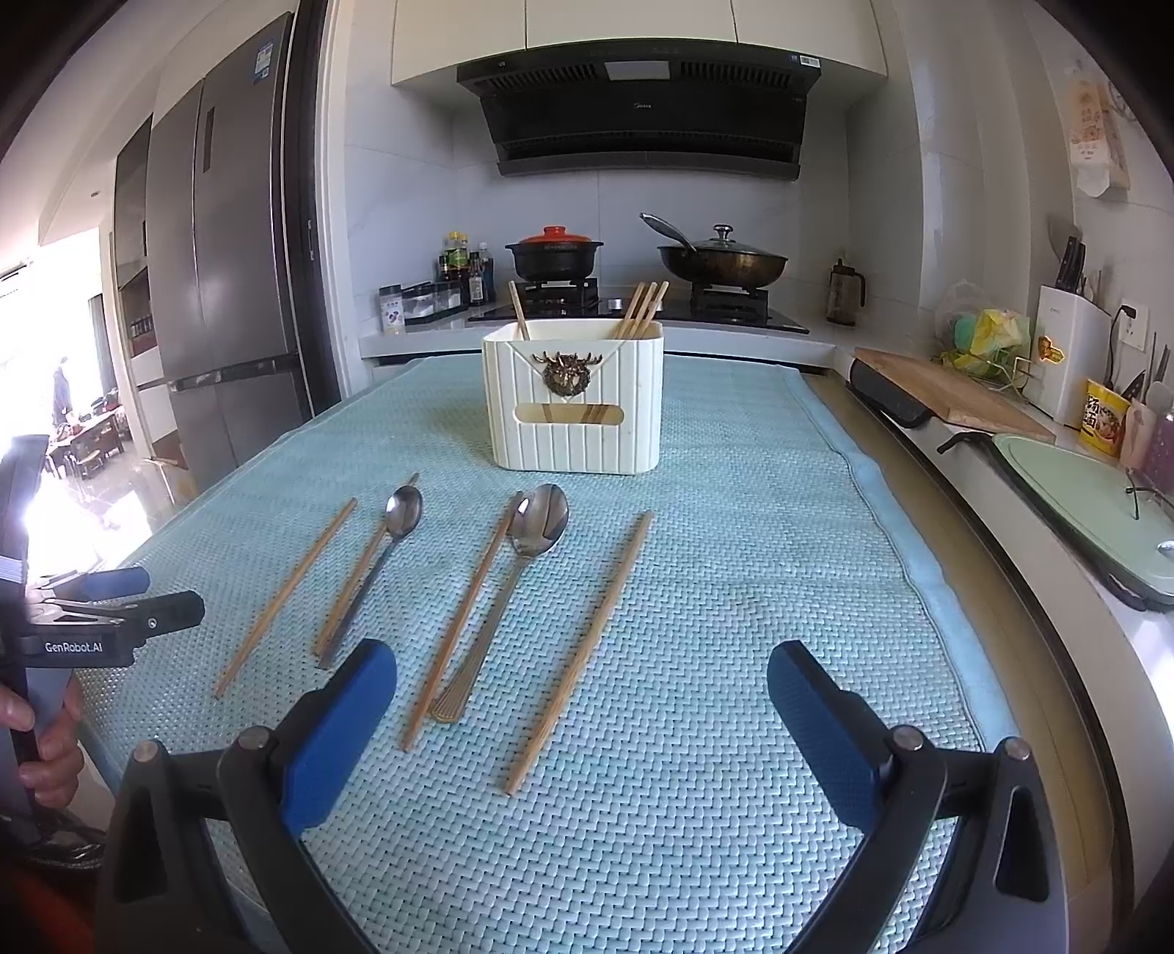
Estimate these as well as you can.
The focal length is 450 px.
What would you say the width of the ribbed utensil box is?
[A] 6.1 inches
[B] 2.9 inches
A
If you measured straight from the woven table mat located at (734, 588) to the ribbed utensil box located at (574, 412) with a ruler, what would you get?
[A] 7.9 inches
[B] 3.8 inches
A
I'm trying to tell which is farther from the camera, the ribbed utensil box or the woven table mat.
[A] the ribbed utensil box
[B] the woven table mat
A
